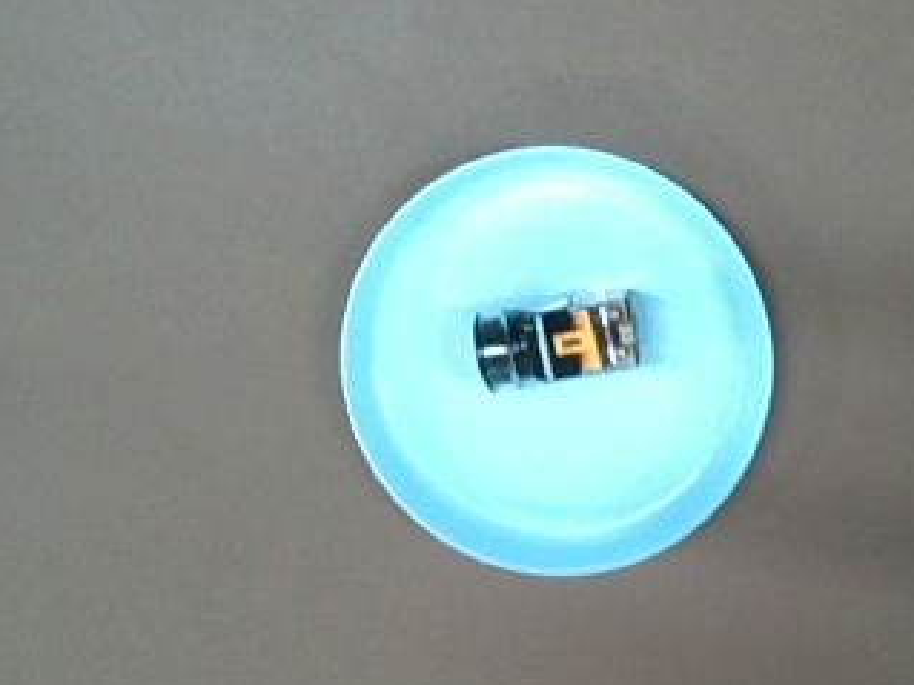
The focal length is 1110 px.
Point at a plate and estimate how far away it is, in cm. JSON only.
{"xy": [557, 503], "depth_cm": 50.7}
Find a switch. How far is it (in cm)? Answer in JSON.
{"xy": [557, 342], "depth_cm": 45.8}
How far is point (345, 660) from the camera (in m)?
0.54
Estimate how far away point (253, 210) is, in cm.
48.3
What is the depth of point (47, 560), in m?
0.53
